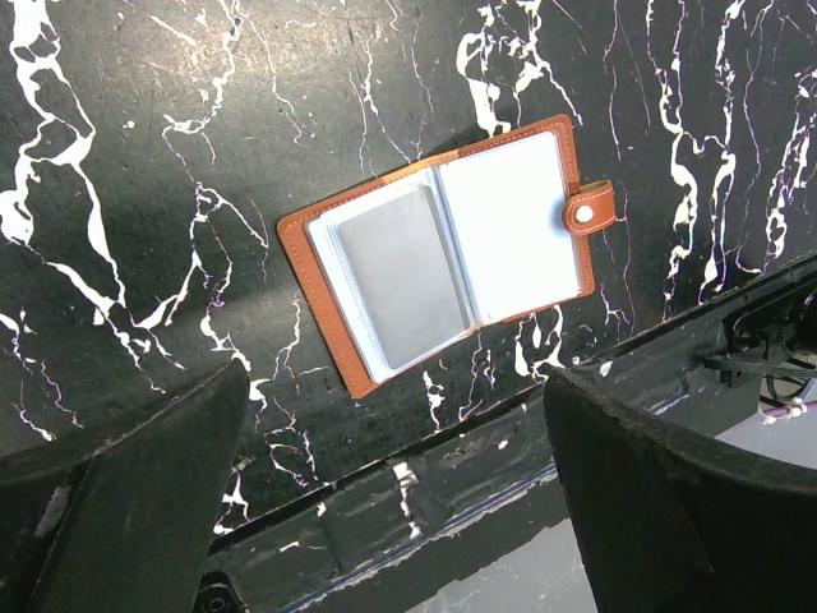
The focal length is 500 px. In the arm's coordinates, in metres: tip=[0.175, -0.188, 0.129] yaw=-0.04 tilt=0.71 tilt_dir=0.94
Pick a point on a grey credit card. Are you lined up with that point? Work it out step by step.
Grey credit card: pixel (398, 256)
Spot straight below the gripper: (299, 286)
Offset right in the image ~ 0.050 m
Offset up in the image ~ 0.013 m
Image right, in the arm's axes = (cos(yaw), sin(yaw)) = (cos(-0.04), sin(-0.04)) = (0.999, -0.040)
Image up, in the arm's axes = (-sin(yaw), cos(yaw)) = (0.040, 0.999)
Move = offset right * image right + offset up * image up = 0.050 * (0.999, -0.040) + 0.013 * (0.040, 0.999) = (0.050, 0.011) m
Goal = tip + move = (0.175, -0.188) + (0.050, 0.011) = (0.225, -0.177) m
Distance to move = sqrt(0.050**2 + 0.011**2) = 0.051 m
Lined up (within 0.02 m)? 0.051 >= 0.02, so no
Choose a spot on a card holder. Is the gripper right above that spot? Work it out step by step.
Card holder: pixel (589, 210)
Spot straight below the gripper: (299, 286)
Offset right in the image ~ 0.141 m
Offset up in the image ~ 0.035 m
Image right, in the arm's axes = (cos(yaw), sin(yaw)) = (cos(-0.04), sin(-0.04)) = (0.999, -0.040)
Image up, in the arm's axes = (-sin(yaw), cos(yaw)) = (0.040, 0.999)
Move = offset right * image right + offset up * image up = 0.141 * (0.999, -0.040) + 0.035 * (0.040, 0.999) = (0.142, 0.029) m
Goal = tip + move = (0.175, -0.188) + (0.142, 0.029) = (0.317, -0.159) m
Distance to move = sqrt(0.142**2 + 0.029**2) = 0.145 m
Lined up (within 0.02 m)? 0.145 >= 0.02, so no
